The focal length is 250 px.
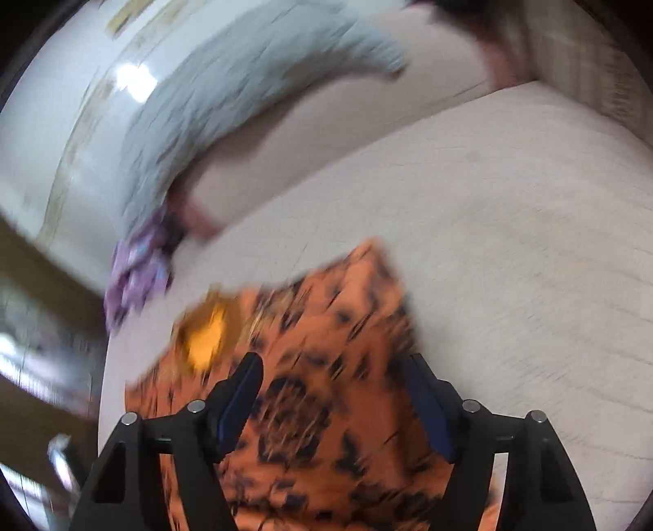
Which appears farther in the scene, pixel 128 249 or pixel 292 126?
pixel 128 249

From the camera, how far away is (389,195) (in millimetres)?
262

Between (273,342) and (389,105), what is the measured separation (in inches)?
15.53

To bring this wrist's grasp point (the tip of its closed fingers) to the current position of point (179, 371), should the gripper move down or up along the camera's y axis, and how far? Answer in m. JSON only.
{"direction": "down", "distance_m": 0.074}

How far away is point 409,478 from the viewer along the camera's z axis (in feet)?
0.356

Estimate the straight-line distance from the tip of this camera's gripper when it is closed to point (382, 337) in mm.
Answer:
51

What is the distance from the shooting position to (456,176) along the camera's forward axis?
0.225 m

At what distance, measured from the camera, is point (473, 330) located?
0.149 metres

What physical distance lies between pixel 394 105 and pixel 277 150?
0.213 m

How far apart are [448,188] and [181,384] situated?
38.3 centimetres

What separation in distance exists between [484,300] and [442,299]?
3.2 cm

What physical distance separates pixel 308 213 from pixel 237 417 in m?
0.284

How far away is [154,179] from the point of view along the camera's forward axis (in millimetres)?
329

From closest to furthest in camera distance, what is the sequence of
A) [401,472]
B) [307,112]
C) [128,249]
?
[401,472] < [307,112] < [128,249]

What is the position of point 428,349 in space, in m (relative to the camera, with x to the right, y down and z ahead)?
(0.067, 0.043, 0.160)

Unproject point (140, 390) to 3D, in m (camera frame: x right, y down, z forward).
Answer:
(-0.328, 0.177, 0.309)

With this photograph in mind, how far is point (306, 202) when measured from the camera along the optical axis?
345 millimetres

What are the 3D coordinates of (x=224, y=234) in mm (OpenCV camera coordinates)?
(-210, -103, 451)

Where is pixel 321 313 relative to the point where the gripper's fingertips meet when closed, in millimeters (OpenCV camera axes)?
(-9, -15, 75)

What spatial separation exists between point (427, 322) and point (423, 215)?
109 millimetres

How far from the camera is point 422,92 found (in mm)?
307

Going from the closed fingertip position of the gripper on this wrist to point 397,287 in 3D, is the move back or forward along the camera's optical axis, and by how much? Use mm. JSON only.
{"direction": "forward", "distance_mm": 55}

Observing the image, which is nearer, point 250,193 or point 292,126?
point 292,126

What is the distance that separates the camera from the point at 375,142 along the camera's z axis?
35.8 centimetres

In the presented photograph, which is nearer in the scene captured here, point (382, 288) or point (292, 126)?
point (382, 288)

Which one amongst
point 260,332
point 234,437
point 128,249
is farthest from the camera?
point 128,249

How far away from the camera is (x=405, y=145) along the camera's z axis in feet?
1.010
